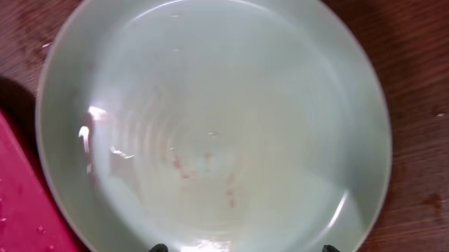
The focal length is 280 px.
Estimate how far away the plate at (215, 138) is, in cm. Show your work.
Real span ≈ 18.9 cm
Opposite edges: (40, 154), (390, 154)
Span in pixels = 390 - 40 = 350 px
Depth = focal length × real span / span in pixels = 280 × 18.9 / 350 = 15.1 cm
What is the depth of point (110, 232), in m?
0.181
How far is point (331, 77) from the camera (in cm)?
14.0
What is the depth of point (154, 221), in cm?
18.6
